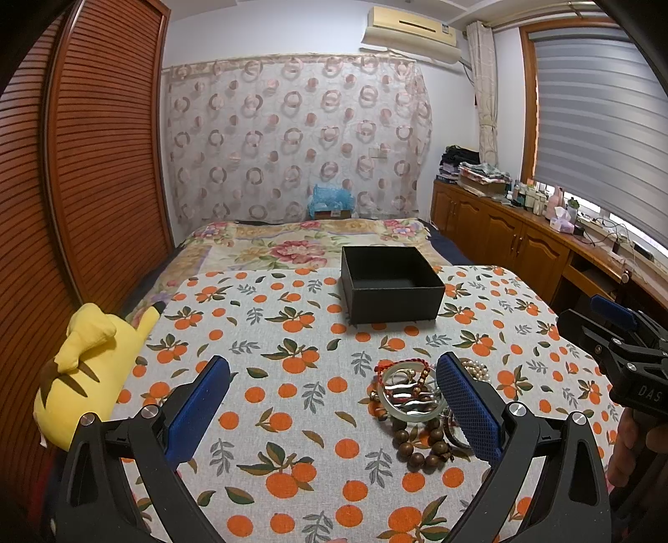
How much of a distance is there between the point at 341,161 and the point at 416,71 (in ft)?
3.73

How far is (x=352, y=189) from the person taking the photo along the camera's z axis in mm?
2135

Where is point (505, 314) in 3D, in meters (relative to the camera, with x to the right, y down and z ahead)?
(0.288, 0.050, 0.359)

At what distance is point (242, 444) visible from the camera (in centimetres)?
19.1

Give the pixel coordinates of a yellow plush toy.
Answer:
(84, 376)

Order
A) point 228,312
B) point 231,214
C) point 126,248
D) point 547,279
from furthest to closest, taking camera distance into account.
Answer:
point 231,214 > point 547,279 > point 126,248 > point 228,312

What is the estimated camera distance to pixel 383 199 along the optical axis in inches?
85.69

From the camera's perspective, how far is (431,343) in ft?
1.02

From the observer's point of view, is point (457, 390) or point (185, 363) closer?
point (457, 390)

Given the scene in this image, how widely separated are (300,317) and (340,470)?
8.41 inches

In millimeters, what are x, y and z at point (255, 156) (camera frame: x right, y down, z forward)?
(-645, -1051, 1860)

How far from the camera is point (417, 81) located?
5.397 feet

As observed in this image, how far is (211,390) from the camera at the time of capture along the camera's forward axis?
3.46 inches

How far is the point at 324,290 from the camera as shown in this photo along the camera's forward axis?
0.41 metres

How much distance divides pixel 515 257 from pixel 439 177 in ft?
3.90

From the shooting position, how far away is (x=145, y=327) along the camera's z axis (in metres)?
0.55

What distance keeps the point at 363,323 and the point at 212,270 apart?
867 mm

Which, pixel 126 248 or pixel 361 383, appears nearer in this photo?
pixel 361 383
